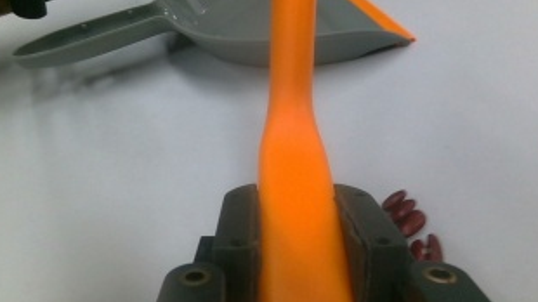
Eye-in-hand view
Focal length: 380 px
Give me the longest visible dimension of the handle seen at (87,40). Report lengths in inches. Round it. 4 inches
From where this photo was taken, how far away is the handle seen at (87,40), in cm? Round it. 25 centimeters
